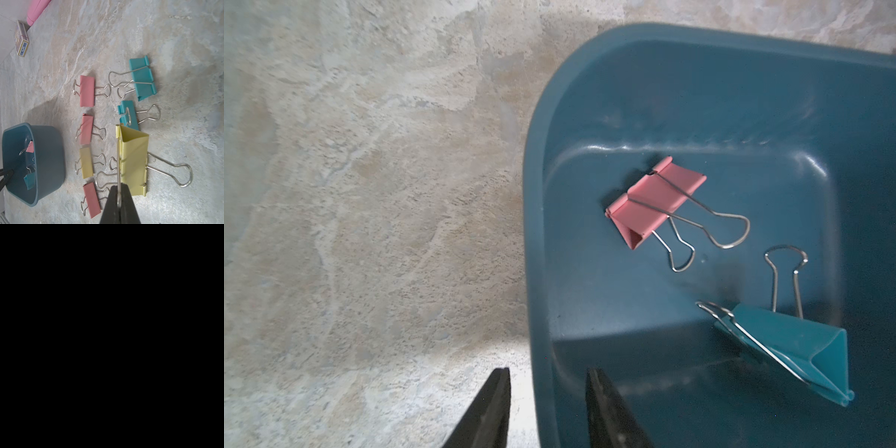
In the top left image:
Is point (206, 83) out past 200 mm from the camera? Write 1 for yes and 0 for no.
0
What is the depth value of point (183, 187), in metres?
I'd say 0.141 m.
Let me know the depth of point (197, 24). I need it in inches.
About 5.5 in.
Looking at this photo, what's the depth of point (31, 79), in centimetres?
It's 42.1 cm away.
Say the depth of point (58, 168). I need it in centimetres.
27.9 cm or so.
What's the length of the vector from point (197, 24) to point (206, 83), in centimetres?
Roughly 6.3 cm in a straight line.
